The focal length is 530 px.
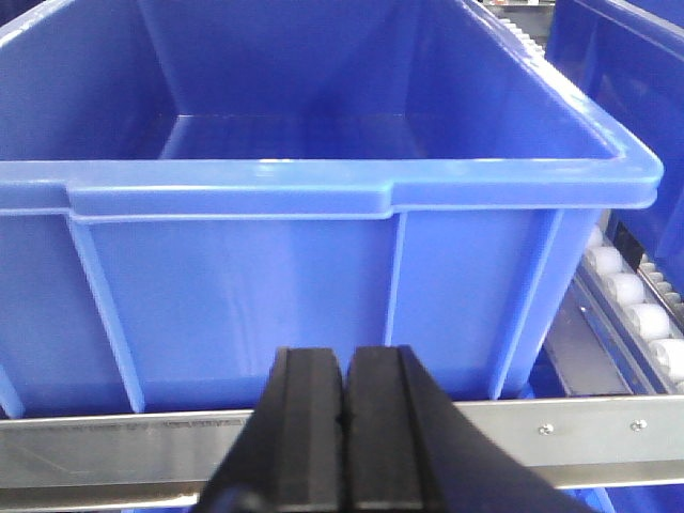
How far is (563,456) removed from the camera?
0.345 meters

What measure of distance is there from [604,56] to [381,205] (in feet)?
1.331

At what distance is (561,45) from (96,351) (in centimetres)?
55.7

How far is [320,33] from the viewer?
608mm

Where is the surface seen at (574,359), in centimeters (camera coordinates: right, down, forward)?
(14.3, 7.5, 32.7)

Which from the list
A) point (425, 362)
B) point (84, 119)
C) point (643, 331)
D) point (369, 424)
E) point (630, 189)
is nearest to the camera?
point (369, 424)

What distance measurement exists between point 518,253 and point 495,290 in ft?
0.080

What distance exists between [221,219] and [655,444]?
314 mm

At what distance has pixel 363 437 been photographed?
8.3 cm

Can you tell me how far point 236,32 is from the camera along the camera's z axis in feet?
1.982

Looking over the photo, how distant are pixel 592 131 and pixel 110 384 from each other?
27.6 centimetres

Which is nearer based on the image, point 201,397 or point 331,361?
point 331,361

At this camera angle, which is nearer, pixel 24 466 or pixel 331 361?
pixel 331 361

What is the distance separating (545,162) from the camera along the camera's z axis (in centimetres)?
21.7

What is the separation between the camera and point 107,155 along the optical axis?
491 mm

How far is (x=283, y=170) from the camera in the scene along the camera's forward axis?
212mm

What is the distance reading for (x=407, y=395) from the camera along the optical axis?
0.305 ft

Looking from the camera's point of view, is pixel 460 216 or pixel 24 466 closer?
pixel 460 216

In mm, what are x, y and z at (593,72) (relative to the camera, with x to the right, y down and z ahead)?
(249, -164, 527)

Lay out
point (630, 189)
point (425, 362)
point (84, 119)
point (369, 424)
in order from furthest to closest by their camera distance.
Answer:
point (84, 119), point (425, 362), point (630, 189), point (369, 424)

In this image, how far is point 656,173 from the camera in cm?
21.5

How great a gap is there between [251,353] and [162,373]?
5.0 cm

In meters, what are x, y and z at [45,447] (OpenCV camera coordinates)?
(-0.160, 0.113, 0.289)
